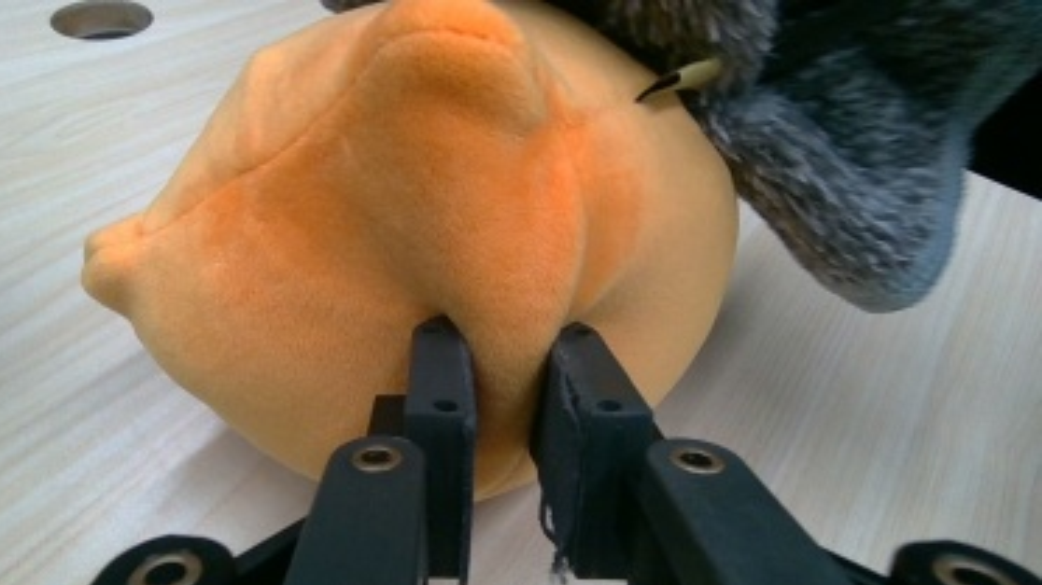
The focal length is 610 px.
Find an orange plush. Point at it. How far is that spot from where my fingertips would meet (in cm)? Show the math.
Where the fingertips would meet: pixel (500, 376), depth ≈ 11.4 cm
Orange plush: pixel (429, 174), depth ≈ 9.0 cm
Ahead = object depth - fingertip depth = 9.0 - 11.4 = -2.4 cm
Right of the fingertips ≈ -1.2 cm
Down from the fingertips ≈ -3.1 cm
Straight-line distance = sqrt(ahead^2 + right^2 + down^2) = sqrt((-2.4)^2 + (-1.2)^2 + (-3.1)^2) = 4.1 cm
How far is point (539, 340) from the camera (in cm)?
9.5
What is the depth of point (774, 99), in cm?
12.9
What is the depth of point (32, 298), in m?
0.198
